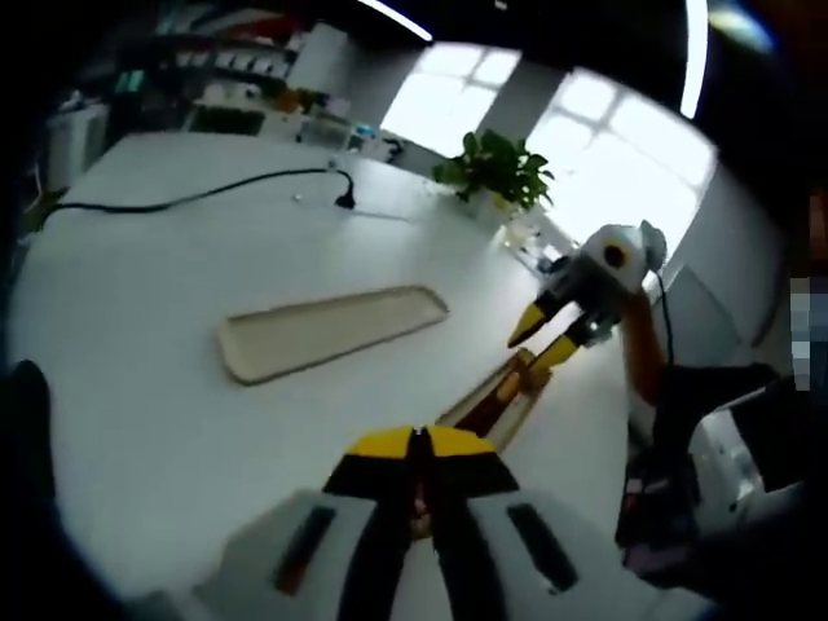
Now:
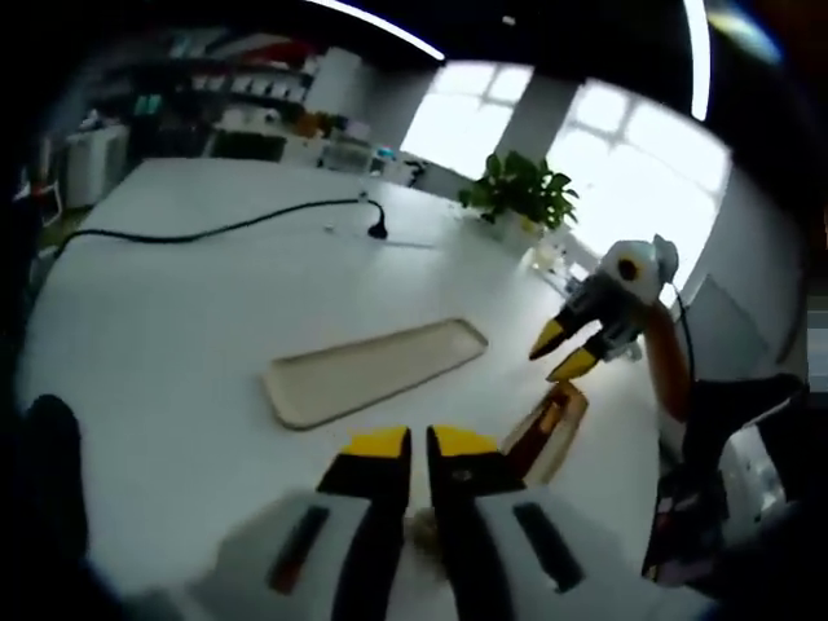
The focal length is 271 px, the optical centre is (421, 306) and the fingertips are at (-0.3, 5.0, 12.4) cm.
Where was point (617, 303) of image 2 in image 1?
[597, 287]
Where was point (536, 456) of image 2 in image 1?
[491, 425]
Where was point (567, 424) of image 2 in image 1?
[527, 395]
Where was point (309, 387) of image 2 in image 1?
[263, 344]
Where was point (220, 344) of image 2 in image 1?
[181, 304]
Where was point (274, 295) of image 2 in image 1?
[237, 258]
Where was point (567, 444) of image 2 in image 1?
[525, 413]
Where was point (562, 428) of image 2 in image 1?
[521, 398]
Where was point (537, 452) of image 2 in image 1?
[493, 421]
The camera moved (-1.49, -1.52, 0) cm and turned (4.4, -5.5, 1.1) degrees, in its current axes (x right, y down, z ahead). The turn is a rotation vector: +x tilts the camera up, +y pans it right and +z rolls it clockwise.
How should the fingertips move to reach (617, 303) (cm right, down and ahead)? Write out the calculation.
Match in image 1: (597, 287)
Lens distortion: too large to triangulate
Depth by eye ≈ 24.1 cm
Right of the camera ≈ 21.5 cm
Down from the camera ≈ -0.4 cm
Offset = (right, down, depth) - fingertips = (21.5, -0.4, 24.1) - (-0.3, 5.0, 12.4) = (21.8, -5.4, 11.7) cm
Between the fingers? no
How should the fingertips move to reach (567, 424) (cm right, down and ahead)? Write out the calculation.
Match in image 1: (527, 395)
Lens distortion: too large to triangulate
Depth by eye ≈ 22.5 cm
Right of the camera ≈ 14.6 cm
Down from the camera ≈ 11.9 cm
Offset = (right, down, depth) - fingertips = (14.6, 11.9, 22.5) - (-0.3, 5.0, 12.4) = (14.9, 6.9, 10.1) cm
Between the fingers? no
